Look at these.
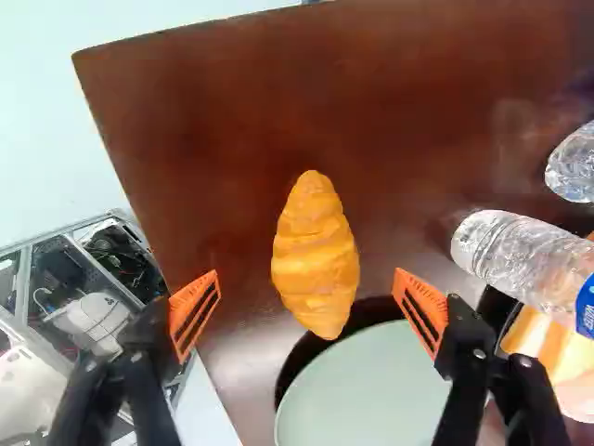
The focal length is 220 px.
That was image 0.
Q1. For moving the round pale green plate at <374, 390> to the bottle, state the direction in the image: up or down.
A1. up

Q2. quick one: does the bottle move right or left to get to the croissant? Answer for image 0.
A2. left

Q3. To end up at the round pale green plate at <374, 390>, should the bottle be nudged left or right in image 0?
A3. left

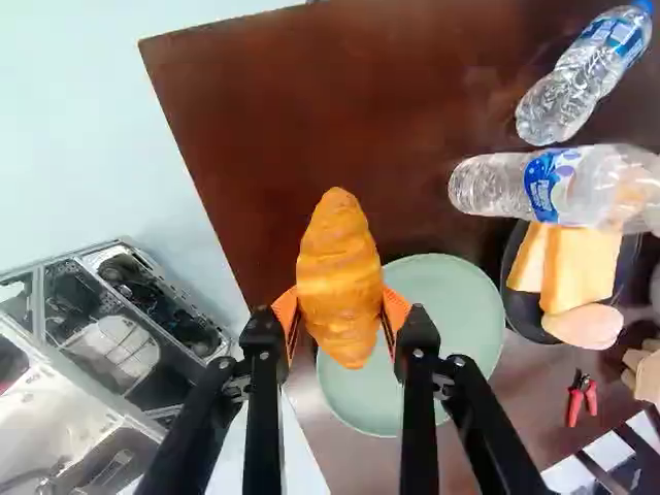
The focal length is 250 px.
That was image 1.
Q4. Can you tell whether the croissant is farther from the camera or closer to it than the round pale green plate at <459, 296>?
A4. closer

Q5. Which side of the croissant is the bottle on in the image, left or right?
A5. right

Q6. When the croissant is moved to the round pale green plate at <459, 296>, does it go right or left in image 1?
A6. right

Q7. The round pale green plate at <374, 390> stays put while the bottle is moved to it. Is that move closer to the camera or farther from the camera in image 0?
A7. farther

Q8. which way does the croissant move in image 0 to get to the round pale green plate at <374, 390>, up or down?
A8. down

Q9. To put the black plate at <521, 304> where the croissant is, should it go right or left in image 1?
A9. left

